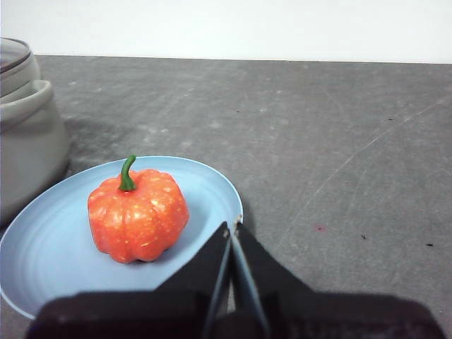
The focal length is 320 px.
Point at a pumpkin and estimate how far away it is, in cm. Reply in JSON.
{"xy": [138, 215], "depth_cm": 23.8}
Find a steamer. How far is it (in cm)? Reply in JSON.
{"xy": [27, 135], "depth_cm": 28.2}
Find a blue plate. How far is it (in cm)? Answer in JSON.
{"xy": [205, 191], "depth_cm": 33.0}
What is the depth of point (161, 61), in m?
0.765
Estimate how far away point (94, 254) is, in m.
0.274
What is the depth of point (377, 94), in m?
0.539
